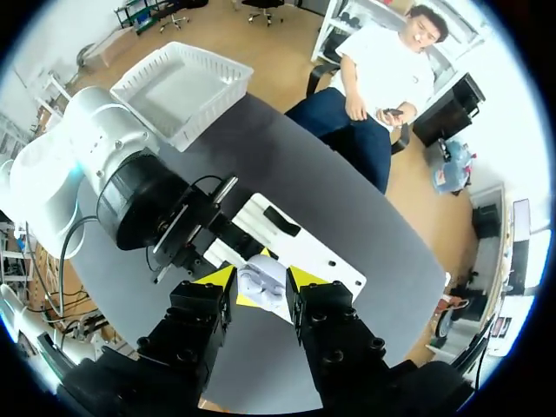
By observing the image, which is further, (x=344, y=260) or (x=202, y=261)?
(x=344, y=260)

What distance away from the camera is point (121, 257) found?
29.3cm

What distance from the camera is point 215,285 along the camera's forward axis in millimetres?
83

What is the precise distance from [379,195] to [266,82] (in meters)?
1.431

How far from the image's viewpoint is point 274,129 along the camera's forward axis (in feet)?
1.263

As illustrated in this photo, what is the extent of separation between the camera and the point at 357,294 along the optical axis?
0.319 m

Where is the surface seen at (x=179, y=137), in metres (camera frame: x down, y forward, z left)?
(-0.122, 0.303, 0.167)

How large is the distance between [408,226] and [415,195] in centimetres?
132.0

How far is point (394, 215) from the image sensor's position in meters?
0.371

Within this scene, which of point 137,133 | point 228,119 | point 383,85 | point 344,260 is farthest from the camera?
point 383,85

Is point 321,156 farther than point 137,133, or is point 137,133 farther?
point 321,156

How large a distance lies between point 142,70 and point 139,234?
1.798 ft

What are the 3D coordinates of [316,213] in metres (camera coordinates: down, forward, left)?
(0.021, 0.354, -0.095)

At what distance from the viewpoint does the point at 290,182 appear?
0.362 m

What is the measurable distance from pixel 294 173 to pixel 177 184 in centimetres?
27.9

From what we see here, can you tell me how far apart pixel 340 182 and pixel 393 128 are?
0.682 m

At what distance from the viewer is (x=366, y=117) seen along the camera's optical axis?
26.40 inches

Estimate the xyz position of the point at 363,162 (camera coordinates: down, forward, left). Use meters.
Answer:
(-0.169, 0.694, -0.405)

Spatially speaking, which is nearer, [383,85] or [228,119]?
[228,119]

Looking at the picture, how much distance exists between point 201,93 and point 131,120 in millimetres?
312

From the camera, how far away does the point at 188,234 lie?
149 mm

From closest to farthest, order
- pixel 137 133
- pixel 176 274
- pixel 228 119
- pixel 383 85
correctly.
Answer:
1. pixel 137 133
2. pixel 176 274
3. pixel 228 119
4. pixel 383 85

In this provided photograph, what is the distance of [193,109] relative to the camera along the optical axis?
1.243 ft
